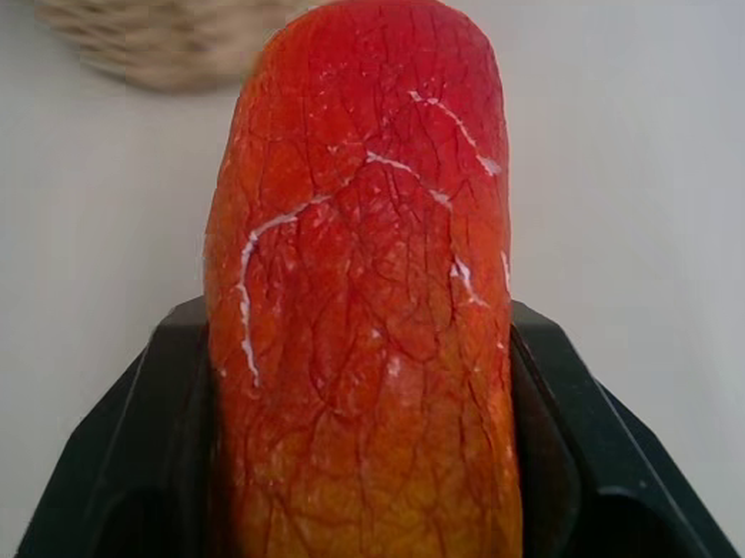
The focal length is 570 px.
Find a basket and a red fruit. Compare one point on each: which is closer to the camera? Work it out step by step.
Basket: at (167, 0), depth ~ 18.2 cm
Red fruit: at (360, 306), depth ~ 6.1 cm
Comparison: 6.1 < 18.2
Answer: red fruit
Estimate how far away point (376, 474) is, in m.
0.057
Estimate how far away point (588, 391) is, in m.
0.061
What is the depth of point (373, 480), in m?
0.057
